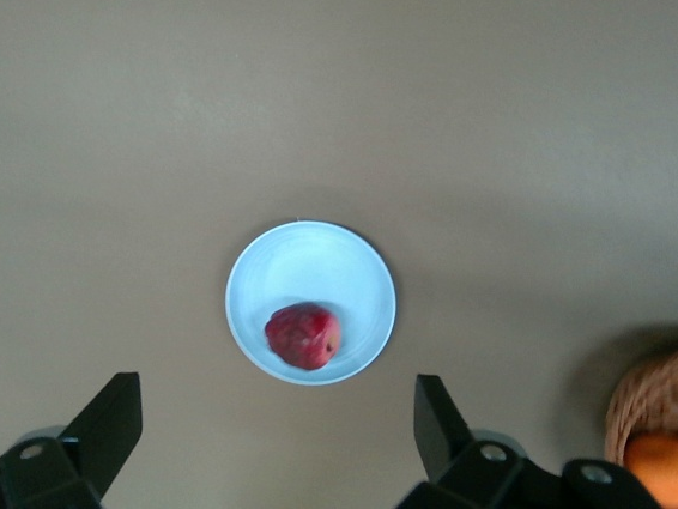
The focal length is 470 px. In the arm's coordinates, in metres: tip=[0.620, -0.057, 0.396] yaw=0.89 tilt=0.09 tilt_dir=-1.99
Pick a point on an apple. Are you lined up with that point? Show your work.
Apple: pixel (304, 334)
Going straight down, the gripper lands at: (327, 242)
Error right in the image ≈ -0.024 m
Error up in the image ≈ -0.096 m
Image right, in the arm's axes = (cos(yaw), sin(yaw)) = (cos(0.89), sin(0.89)) = (0.629, 0.777)
Image up, in the arm's axes = (-sin(yaw), cos(yaw)) = (-0.777, 0.629)
Move = error right × image right + error up × image up = -0.024 × (0.629, 0.777) + (-0.096) × (-0.777, 0.629) = (0.059, -0.079) m
Goal = tip + move = (0.620, -0.057) + (0.059, -0.079) = (0.679, -0.136) m
Distance to move = √(0.059² + (-0.079)²) = 0.099 m
Lined up (within 0.02 m)? 0.099 ≥ 0.02, so no
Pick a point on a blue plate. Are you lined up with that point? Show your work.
Blue plate: pixel (309, 265)
Going straight down, the gripper lands at: (327, 242)
Error right in the image ≈ -0.022 m
Error up in the image ≈ -0.027 m
Image right, in the arm's axes = (cos(yaw), sin(yaw)) = (cos(0.89), sin(0.89)) = (0.629, 0.777)
Image up, in the arm's axes = (-sin(yaw), cos(yaw)) = (-0.777, 0.629)
Move = error right × image right + error up × image up = -0.022 × (0.629, 0.777) + (-0.027) × (-0.777, 0.629) = (0.007, -0.034) m
Goal = tip + move = (0.620, -0.057) + (0.007, -0.034) = (0.627, -0.091) m
Distance to move = √(0.007² + (-0.034)²) = 0.035 m
Lined up (within 0.02 m)? 0.035 ≥ 0.02, so no
